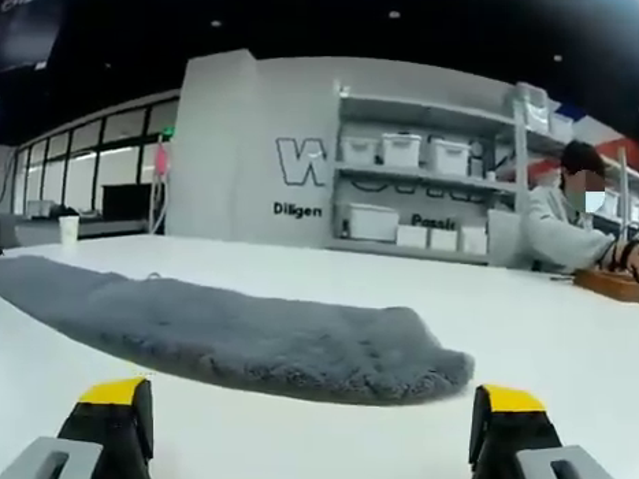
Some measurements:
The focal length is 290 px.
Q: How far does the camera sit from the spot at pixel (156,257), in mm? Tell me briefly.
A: The depth is 571 mm.
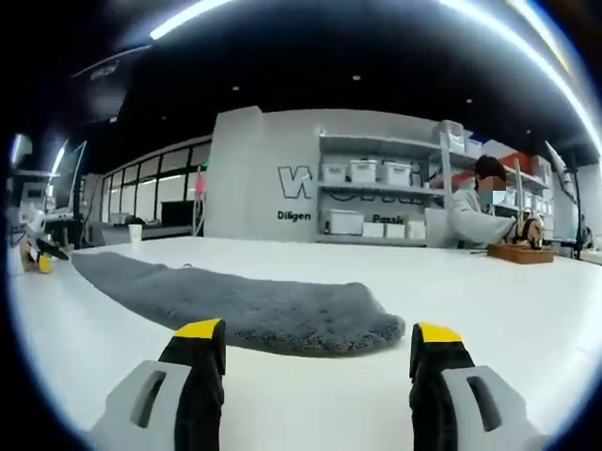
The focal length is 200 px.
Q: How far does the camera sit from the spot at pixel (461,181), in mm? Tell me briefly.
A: The depth is 2279 mm.
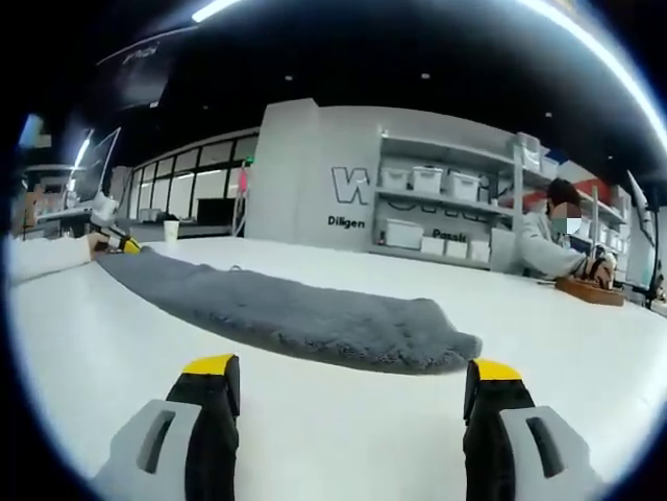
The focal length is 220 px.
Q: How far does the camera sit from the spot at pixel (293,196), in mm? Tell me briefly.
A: The depth is 2661 mm.
